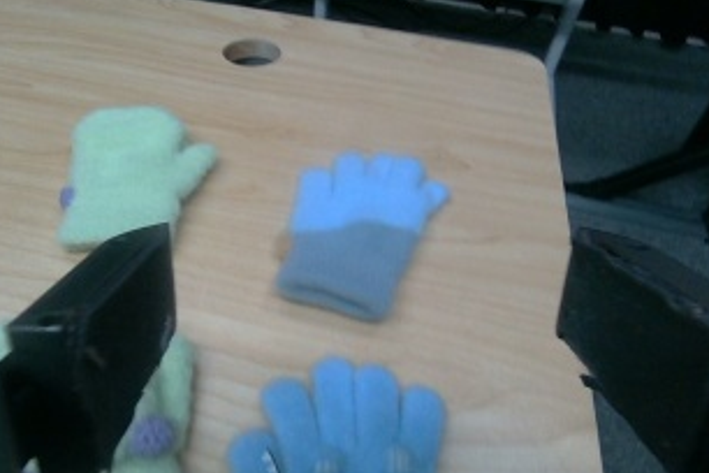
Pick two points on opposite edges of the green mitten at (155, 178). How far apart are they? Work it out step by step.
True size ≈ 7.4 cm
Opposite edges: (70, 178), (202, 178)
Apparent size = 202 − 70 = 132 px
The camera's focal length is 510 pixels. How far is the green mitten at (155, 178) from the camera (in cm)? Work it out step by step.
Distance = focal length × true size ÷ apparent size = 510 × 7.4 ÷ 132 = 28.6 cm
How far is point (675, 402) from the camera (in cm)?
6.7
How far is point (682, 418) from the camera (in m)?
0.07
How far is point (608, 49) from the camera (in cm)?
181.7
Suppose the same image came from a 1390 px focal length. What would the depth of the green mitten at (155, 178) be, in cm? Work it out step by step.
Distance = focal length × true size ÷ apparent size = 1390 × 7.4 ÷ 132 = 77.9 cm
